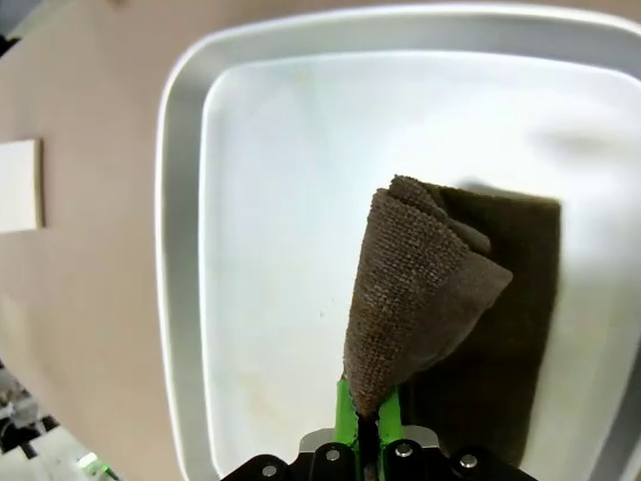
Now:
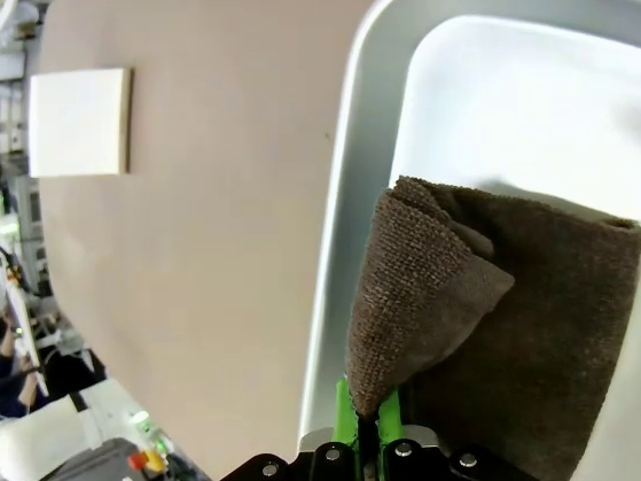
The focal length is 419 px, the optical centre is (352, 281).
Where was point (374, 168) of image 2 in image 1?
[185, 189]
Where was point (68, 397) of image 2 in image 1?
[18, 448]
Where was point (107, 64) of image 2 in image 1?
[20, 136]
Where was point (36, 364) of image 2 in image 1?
out of view
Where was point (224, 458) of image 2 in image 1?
[143, 467]
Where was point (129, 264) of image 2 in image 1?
[51, 306]
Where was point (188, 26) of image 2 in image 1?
[76, 103]
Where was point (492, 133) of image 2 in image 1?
[253, 147]
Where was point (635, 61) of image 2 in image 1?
[337, 67]
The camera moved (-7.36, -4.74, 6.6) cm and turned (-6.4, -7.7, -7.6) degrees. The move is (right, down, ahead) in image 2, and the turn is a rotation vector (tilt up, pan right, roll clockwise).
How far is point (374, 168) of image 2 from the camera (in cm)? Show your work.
Match in image 1: (185, 189)
Lens distortion: too large to triangulate
Depth by eye ≈ 18.9 cm
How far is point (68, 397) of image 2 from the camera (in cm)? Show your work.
Match in image 1: (18, 448)
Lens distortion: too large to triangulate
Depth by eye ≈ 66.1 cm
